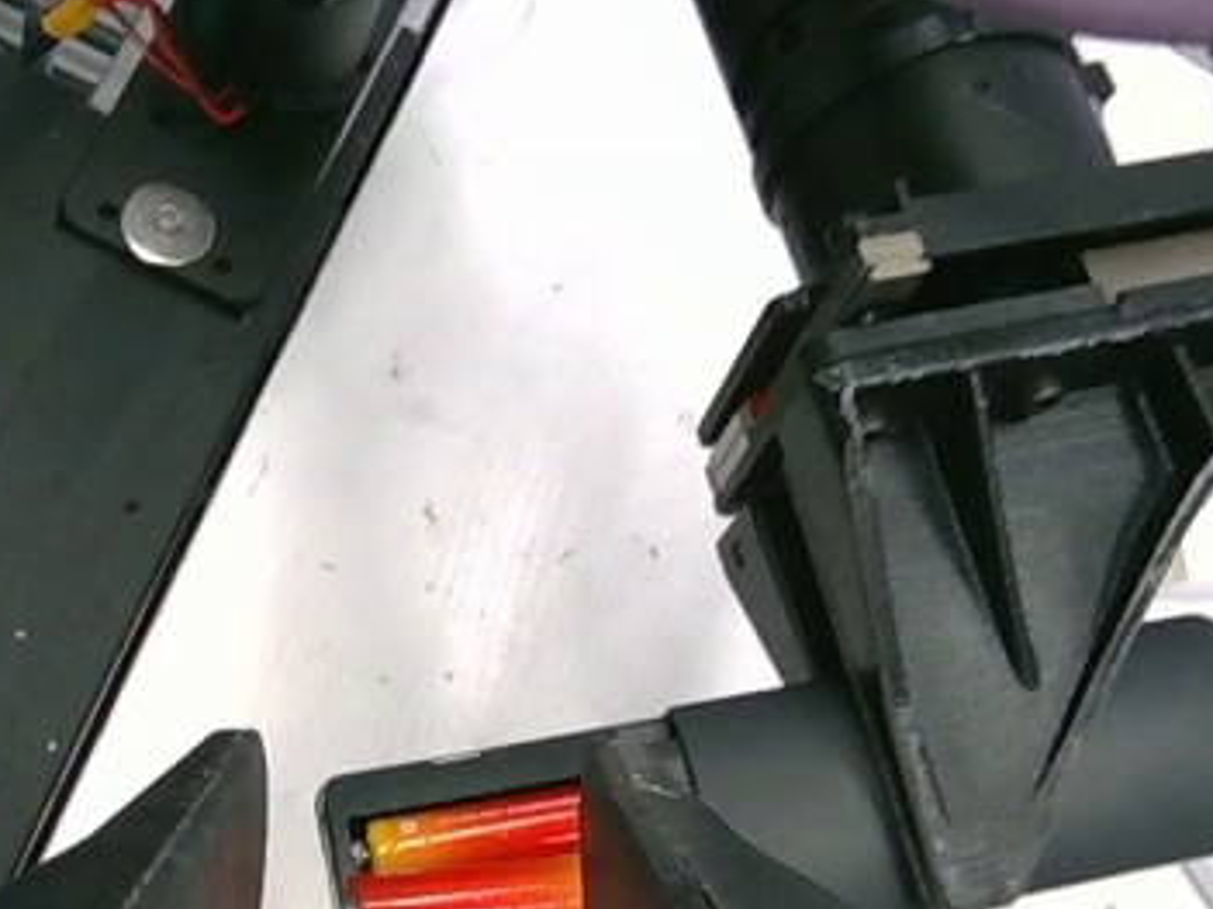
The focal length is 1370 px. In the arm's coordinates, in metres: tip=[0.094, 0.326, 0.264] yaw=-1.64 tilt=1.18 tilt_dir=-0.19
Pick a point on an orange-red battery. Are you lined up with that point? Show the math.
Orange-red battery: pixel (495, 900)
Spot straight below the gripper: (316, 837)
Offset right in the picture ~ 0.025 m
Offset up in the picture ~ -0.009 m
Picture right, in the arm's axes = (cos(yaw), sin(yaw)) = (cos(-1.64), sin(-1.64)) = (-0.069, -0.998)
Picture up, in the arm's axes = (-sin(yaw), cos(yaw)) = (0.998, -0.069)
Move = offset right * picture right + offset up * picture up = 0.025 * (-0.069, -0.998) + (-0.009) * (0.998, -0.069) = (-0.011, -0.024) m
New position = tip + move = (0.094, 0.326) + (-0.011, -0.024) = (0.083, 0.302) m
Length of the move = sqrt((-0.011)**2 + (-0.024)**2) = 0.026 m
Lined up (within 0.02 m)? 0.026 >= 0.02, so no
